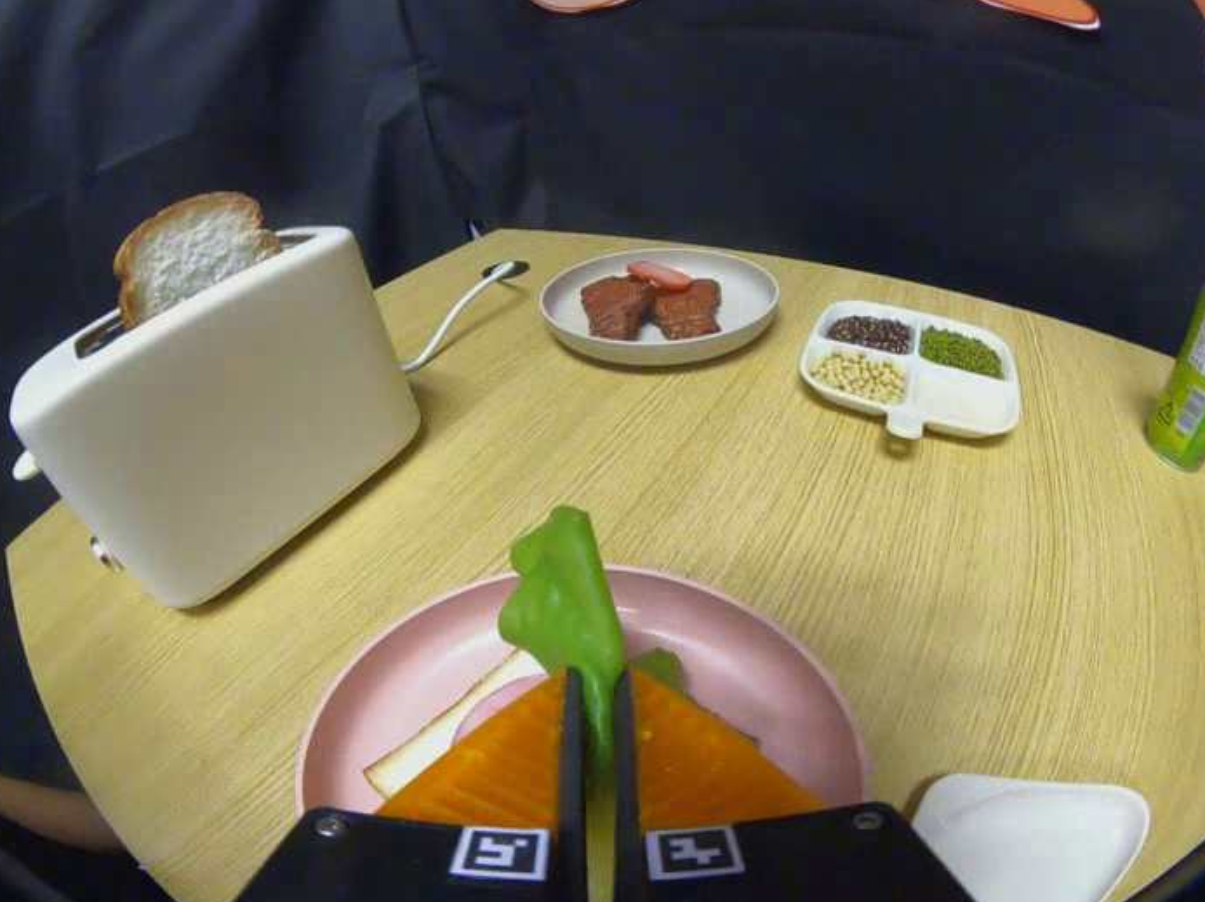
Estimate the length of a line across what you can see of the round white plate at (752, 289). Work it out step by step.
Physical span ≈ 19.7 cm
Edge pixels: (543, 314), (777, 300)
Apparent span = sqrt((777 - 543)^2 + (314 - 300)^2) = 234 px
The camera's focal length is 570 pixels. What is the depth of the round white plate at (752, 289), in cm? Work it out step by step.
Distance from the camera = focal length * physical span / apparent span = 570 * 19.7 / 234 = 48.0 cm
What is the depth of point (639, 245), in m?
0.62
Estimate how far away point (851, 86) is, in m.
0.45
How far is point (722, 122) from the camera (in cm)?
59.0
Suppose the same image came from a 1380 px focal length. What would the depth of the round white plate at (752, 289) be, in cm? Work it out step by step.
Distance from the camera = focal length * physical span / apparent span = 1380 * 19.7 / 234 = 116.2 cm
